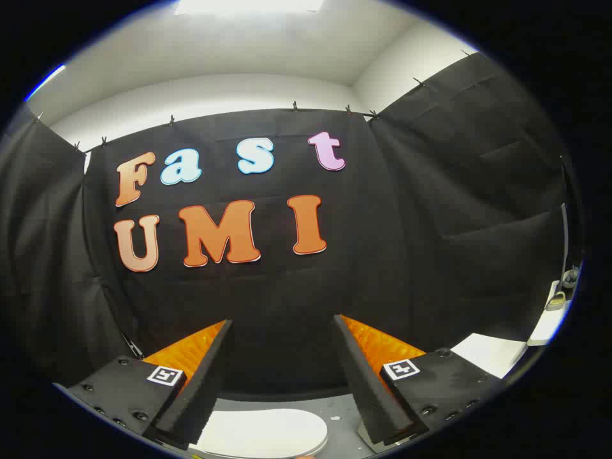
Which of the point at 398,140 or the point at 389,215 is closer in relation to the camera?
the point at 389,215

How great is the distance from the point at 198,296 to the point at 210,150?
3.119 ft

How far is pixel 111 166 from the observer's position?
89.6cm

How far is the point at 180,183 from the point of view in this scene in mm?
983

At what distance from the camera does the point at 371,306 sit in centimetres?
103.7

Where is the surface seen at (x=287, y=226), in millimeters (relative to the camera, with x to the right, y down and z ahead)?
(-94, -17, 1047)

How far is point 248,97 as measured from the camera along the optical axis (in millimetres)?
1736

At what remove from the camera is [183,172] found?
1.00 meters

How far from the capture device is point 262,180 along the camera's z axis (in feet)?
3.55

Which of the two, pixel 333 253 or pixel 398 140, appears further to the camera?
pixel 398 140

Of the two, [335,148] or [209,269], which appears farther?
[335,148]

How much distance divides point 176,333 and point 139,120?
223.4cm

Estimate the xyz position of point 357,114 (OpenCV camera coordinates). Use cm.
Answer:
(46.2, -111.0, 147.8)

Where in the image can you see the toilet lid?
[266, 432]

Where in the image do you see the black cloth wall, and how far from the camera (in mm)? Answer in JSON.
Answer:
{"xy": [276, 287], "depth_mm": 965}

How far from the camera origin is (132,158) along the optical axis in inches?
37.35

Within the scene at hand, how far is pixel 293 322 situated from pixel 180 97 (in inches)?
102.20

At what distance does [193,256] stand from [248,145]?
2.600 feet

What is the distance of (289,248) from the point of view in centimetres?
102.1

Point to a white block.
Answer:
(489, 354)
